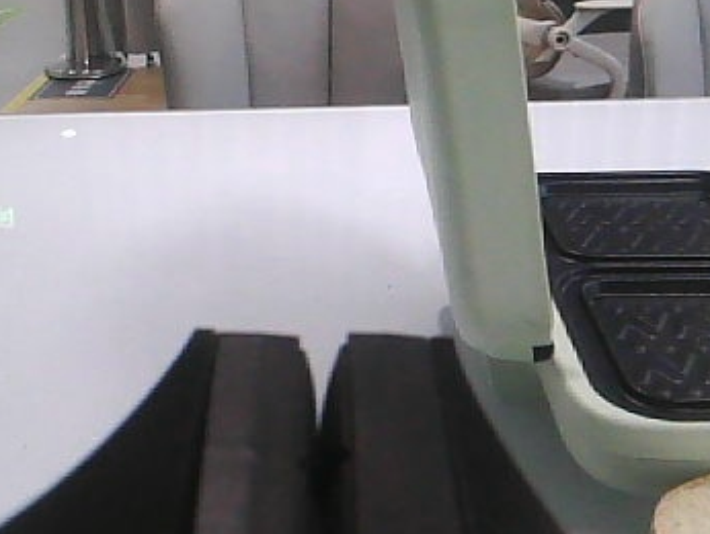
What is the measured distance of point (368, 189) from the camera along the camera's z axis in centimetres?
74.0

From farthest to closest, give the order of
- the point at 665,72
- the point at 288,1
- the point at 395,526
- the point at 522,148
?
the point at 288,1
the point at 665,72
the point at 522,148
the point at 395,526

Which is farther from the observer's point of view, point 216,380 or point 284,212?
point 284,212

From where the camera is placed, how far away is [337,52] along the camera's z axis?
146.1cm

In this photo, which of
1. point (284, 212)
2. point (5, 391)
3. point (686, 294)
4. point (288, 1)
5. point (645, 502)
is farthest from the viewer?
point (288, 1)

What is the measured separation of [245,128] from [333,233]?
24.4 cm

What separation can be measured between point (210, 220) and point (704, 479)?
0.404m

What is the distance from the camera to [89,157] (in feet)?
2.671

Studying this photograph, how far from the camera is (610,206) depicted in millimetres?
559

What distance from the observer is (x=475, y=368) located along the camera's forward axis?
509 mm

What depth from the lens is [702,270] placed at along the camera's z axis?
0.481m

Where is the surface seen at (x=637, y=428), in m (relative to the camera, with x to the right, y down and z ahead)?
(0.099, 0.056, 0.367)

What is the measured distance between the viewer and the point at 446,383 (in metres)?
0.105

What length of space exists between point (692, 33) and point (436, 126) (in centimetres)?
109.9

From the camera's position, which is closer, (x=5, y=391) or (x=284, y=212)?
(x=5, y=391)

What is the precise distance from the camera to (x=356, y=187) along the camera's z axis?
74.0 centimetres

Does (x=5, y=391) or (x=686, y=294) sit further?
(x=5, y=391)

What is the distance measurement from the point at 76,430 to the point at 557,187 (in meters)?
0.292

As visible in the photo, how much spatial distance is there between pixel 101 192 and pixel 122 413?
0.300m

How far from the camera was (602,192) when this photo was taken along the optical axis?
1.893ft

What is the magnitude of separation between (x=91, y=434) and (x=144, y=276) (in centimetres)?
16.4

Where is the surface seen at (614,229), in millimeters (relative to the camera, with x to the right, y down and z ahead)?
(135, -20, 529)

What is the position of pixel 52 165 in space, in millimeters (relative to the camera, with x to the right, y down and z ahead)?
(-242, -81, 795)
